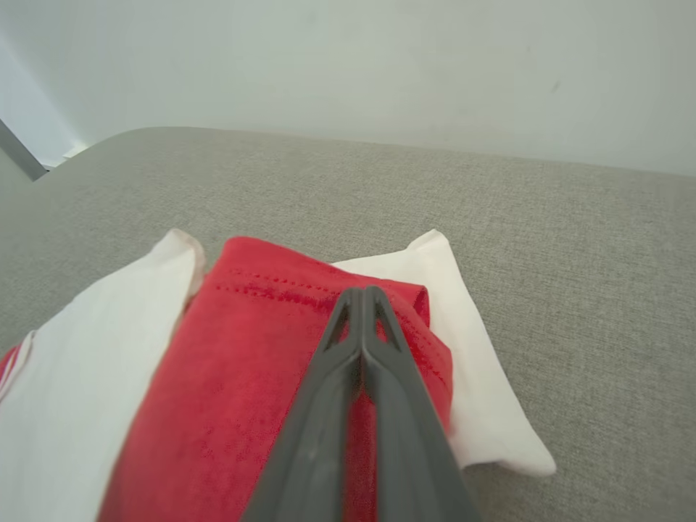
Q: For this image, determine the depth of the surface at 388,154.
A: 12.5 inches
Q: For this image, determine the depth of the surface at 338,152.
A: 13.4 inches
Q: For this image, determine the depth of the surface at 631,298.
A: 6.2 inches
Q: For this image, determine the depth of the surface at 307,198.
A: 11.1 inches
